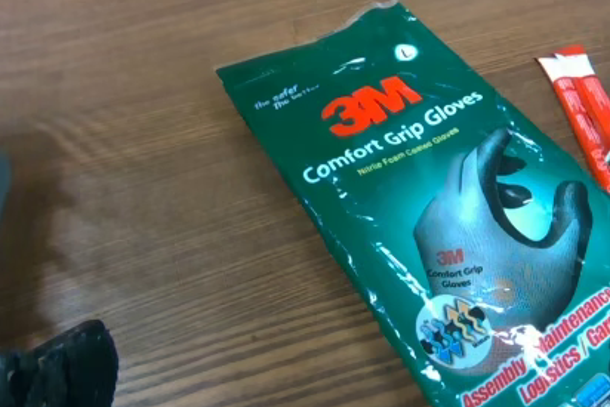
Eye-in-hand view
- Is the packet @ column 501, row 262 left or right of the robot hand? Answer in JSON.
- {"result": "right"}
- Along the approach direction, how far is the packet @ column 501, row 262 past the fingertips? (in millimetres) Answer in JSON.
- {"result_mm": 107}
